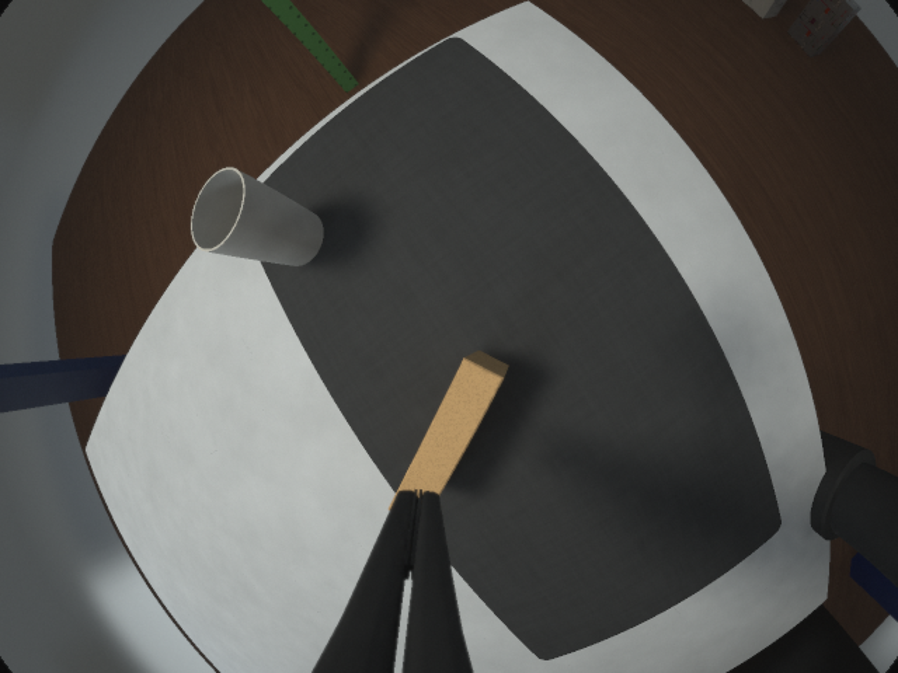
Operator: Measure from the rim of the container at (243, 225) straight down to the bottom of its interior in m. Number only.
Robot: 0.080
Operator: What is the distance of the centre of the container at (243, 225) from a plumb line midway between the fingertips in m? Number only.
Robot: 0.185
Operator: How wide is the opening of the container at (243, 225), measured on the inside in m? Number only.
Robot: 0.048
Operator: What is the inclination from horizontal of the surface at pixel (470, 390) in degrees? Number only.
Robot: 0
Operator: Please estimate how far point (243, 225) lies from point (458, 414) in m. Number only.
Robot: 0.152
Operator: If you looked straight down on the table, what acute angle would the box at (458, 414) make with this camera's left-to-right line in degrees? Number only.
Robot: 64
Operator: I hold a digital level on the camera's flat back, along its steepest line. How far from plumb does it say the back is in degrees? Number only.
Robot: 77
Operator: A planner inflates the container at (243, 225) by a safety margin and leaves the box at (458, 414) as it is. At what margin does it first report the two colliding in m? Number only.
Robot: 0.136
